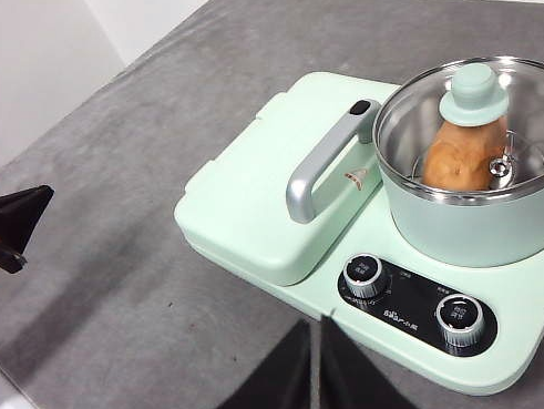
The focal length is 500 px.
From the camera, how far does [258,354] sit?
0.470 m

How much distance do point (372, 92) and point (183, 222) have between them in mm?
238

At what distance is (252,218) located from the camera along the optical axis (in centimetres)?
46.4

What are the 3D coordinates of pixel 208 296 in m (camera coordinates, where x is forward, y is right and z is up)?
(0.537, -0.067, -0.098)

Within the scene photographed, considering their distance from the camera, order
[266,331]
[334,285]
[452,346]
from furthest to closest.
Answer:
[266,331], [334,285], [452,346]

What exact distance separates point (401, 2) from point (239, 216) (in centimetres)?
53.5

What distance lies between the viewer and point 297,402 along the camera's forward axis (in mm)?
93

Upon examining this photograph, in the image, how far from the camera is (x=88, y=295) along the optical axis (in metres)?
0.599

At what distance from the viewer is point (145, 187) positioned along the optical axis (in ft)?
2.299

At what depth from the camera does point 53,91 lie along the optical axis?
1599 millimetres

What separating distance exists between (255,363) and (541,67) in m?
0.353

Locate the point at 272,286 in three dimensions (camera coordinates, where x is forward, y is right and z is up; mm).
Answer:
(448, 0, -74)

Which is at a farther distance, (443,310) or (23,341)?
(23,341)

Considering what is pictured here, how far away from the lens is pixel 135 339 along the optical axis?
0.532 metres

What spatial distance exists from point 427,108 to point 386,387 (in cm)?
36.7

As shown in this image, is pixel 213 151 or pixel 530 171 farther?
pixel 213 151

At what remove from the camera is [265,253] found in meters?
0.434

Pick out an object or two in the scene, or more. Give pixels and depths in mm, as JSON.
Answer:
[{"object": "potato", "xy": [461, 153], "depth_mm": 370}, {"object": "small steamer", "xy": [489, 212], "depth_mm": 340}, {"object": "lid", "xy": [481, 130], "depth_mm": 364}]
